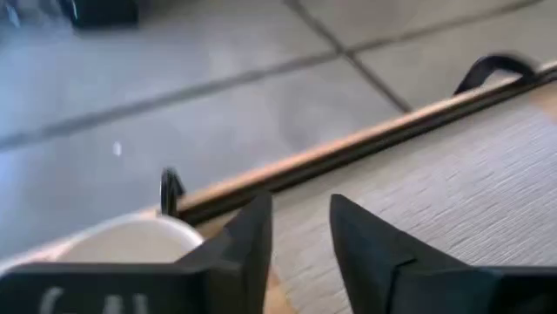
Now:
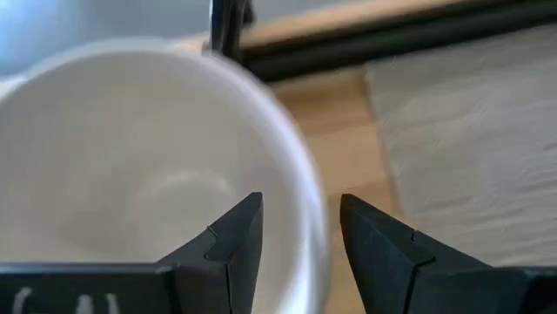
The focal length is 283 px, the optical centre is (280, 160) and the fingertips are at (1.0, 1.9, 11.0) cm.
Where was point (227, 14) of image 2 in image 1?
[169, 192]
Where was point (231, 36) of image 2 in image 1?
[171, 204]
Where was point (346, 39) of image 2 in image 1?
[239, 194]
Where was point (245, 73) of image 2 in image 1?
[182, 222]
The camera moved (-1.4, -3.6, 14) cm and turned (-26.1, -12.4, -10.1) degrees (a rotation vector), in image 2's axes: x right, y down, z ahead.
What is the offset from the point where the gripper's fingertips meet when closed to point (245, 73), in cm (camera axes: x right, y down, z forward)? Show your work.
Same point in image 1: (182, 222)
Lens distortion: small
Corrected for the turn = (182, 222) rotated by (26.1, 12.4, 10.1) degrees = (249, 79)
Shift in y = 79 − 73 = 6 px, too small to triangulate
Depth ≈ 17.9 cm
Right of the camera = (x − centre x) × depth / focal length = (245 − 280) × 17.9 / 283 = -2.2 cm
Down from the camera = (y − centre y) × depth / focal length = (73 − 160) × 17.9 / 283 = -5.5 cm
Offset = (right, down, depth) − fingertips = (-2.2, -5.5, 17.9) − (1.0, 1.9, 11.0) = (-3.2, -7.4, 6.9) cm
Would closing now pinch that exact spot? no
